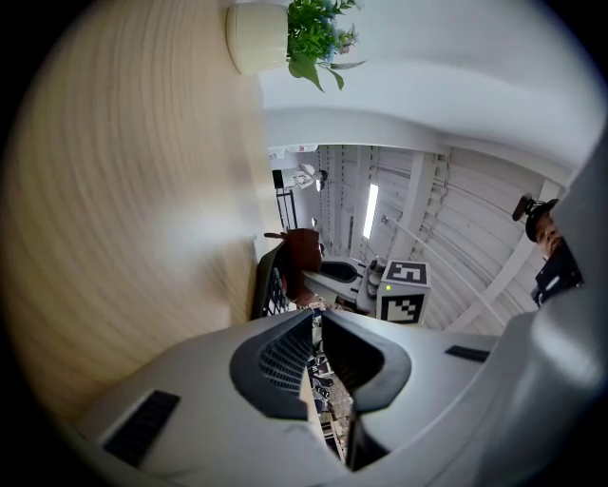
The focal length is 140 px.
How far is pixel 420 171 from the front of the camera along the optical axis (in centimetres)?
167.6

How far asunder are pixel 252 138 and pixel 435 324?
3.51 metres

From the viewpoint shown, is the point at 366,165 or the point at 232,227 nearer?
the point at 232,227

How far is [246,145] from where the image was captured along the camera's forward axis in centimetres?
21.2

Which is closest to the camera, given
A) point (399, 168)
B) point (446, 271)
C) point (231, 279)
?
point (231, 279)

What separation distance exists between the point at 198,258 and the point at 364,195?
4105 millimetres

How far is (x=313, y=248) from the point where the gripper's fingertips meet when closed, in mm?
120

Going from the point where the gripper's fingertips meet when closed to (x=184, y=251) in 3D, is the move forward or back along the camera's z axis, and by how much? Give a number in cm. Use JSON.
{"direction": "back", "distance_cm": 4.9}

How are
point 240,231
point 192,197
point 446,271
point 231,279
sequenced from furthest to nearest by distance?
point 446,271, point 240,231, point 231,279, point 192,197

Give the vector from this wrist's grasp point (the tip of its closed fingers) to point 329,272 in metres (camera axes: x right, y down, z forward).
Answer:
(0.019, 0.007, 0.143)

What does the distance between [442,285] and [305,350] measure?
115.52 inches

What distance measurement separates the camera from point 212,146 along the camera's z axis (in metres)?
0.10

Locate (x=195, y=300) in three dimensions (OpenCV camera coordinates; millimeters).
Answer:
(-65, 33, 61)

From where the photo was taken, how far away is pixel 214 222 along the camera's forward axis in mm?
98

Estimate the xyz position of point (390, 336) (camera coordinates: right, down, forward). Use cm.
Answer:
(4.0, 5.1, 6.1)

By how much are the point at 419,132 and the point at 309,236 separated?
72.03 inches

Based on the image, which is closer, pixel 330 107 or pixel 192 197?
pixel 192 197

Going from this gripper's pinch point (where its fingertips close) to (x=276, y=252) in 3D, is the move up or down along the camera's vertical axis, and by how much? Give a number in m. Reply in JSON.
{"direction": "up", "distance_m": 0.034}

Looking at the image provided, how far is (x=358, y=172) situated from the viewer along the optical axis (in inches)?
136.40

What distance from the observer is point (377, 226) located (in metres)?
3.48

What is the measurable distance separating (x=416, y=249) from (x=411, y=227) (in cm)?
55.3

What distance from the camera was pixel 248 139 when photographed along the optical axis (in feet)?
0.74

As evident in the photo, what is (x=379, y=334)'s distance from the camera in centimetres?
6.5

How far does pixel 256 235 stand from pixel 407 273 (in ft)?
0.76

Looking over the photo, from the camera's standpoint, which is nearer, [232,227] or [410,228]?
[232,227]

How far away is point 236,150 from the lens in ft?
0.52

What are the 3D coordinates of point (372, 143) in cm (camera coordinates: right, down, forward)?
(55.1, -90.3, 114.8)
